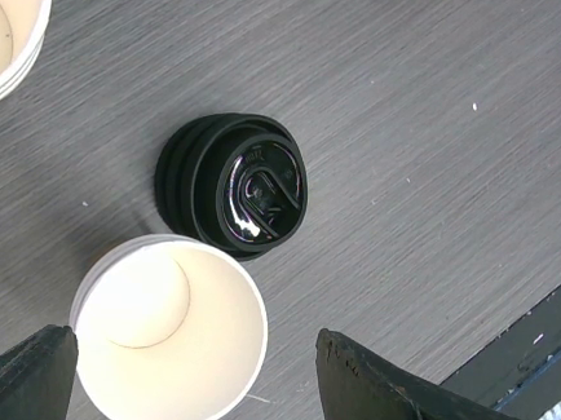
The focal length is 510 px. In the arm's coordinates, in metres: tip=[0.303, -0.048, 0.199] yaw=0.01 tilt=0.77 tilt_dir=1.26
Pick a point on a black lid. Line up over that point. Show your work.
Black lid: pixel (232, 182)
Spot straight below the gripper: (118, 266)
Error right in the picture: about 0.061 m
Error up in the picture: about 0.047 m
Picture right, in the arm's axes = (cos(yaw), sin(yaw)) = (cos(0.01), sin(0.01)) = (1.000, 0.010)
Picture up, in the arm's axes = (-sin(yaw), cos(yaw)) = (-0.010, 1.000)
Move = error right * picture right + error up * picture up = 0.061 * (1.000, 0.010) + 0.047 * (-0.010, 1.000) = (0.061, 0.048) m
Goal = tip + move = (0.303, -0.048) + (0.061, 0.048) = (0.364, 0.000) m
Length of the move = sqrt(0.061^2 + 0.048^2) = 0.078 m
Lined up before the move (within 0.02 m)? 0.078 >= 0.02, so no
